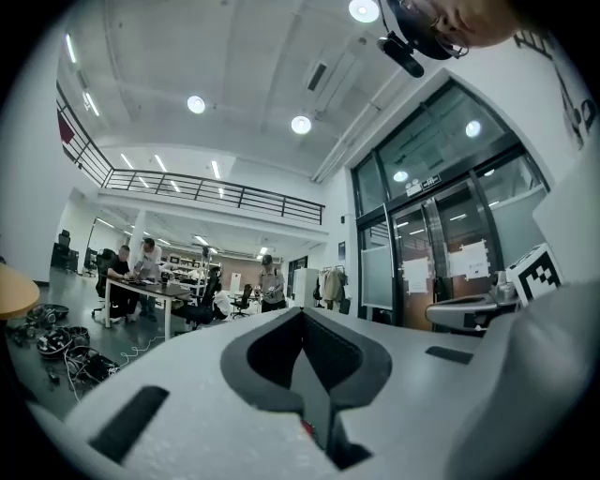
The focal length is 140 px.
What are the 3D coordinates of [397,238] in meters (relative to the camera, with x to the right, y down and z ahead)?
(1.871, -0.010, 2.381)

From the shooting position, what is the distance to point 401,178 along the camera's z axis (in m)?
2.48

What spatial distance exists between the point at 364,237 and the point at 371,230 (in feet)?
0.97

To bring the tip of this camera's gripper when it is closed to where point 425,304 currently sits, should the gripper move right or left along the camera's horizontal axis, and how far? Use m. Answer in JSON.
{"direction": "right", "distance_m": 1.929}

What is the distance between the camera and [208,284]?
174.3cm

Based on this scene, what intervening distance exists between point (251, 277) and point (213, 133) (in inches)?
288.44

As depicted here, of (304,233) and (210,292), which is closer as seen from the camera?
(210,292)

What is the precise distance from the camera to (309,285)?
425.6 cm

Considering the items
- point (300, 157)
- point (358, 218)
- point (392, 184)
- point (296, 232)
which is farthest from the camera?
point (300, 157)

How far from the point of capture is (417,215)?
202.9 centimetres

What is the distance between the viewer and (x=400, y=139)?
8.077 ft

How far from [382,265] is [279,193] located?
11.845 feet

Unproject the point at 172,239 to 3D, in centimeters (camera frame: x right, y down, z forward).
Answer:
(-584.7, 1.9, 516.4)

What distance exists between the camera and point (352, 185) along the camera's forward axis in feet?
12.71

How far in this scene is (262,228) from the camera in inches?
148.87

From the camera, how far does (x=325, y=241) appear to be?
4.34m

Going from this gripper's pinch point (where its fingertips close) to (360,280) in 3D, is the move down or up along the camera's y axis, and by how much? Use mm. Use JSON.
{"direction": "down", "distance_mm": 936}

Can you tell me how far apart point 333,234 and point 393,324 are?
2713mm

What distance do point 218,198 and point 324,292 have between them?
3.77 meters

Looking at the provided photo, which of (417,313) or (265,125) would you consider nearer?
(417,313)

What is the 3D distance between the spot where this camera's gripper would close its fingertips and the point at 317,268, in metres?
4.76

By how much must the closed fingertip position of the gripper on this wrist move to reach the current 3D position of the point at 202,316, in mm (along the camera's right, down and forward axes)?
(-1372, 1038, 1503)

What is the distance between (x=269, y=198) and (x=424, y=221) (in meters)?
3.96

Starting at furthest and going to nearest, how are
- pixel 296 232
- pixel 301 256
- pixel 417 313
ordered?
pixel 301 256 → pixel 296 232 → pixel 417 313

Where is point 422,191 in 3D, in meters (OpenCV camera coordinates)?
(2.075, -0.806, 1.885)

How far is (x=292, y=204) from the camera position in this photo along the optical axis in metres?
4.50
